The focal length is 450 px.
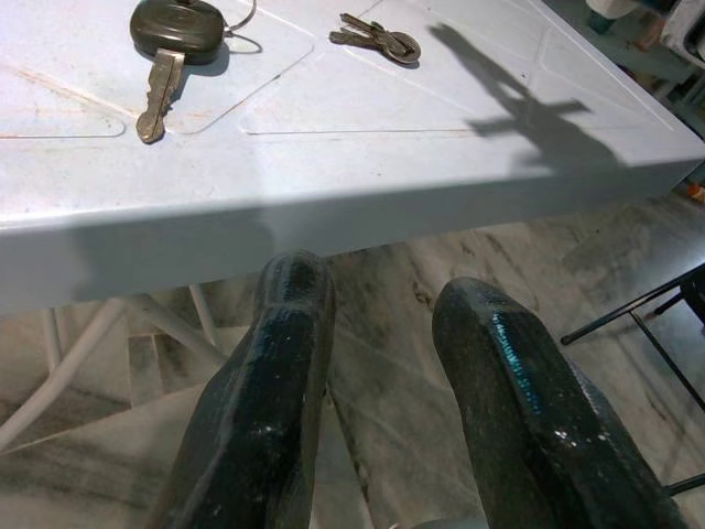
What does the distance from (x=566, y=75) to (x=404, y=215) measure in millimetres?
253

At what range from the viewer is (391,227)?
202mm

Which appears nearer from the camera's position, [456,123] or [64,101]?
[64,101]

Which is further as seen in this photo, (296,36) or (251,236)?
(296,36)

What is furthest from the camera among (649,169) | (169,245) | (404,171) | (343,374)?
(343,374)

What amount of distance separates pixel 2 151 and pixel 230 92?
0.279 feet

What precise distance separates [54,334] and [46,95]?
67.7 cm

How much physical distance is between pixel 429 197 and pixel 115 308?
48.1 centimetres

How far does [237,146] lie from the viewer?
167mm

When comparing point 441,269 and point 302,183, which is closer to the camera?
point 302,183

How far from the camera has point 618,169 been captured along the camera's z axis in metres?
0.28

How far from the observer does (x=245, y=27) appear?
22.2 centimetres

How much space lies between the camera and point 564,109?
30.7cm

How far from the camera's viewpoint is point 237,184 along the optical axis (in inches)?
6.10

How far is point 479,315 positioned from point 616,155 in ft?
0.88

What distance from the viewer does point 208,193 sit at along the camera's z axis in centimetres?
14.8

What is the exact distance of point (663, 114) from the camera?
0.39 meters

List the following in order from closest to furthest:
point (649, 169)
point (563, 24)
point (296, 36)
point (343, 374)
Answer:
1. point (296, 36)
2. point (649, 169)
3. point (563, 24)
4. point (343, 374)

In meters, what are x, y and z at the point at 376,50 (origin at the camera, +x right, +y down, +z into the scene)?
(0.012, -0.129, 0.262)

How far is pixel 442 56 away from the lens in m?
0.29

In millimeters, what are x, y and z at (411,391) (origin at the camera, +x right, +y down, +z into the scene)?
(124, 272, 990)

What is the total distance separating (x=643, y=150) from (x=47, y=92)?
1.139ft

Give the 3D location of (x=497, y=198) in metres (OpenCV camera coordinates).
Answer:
(0.073, -0.036, 0.230)
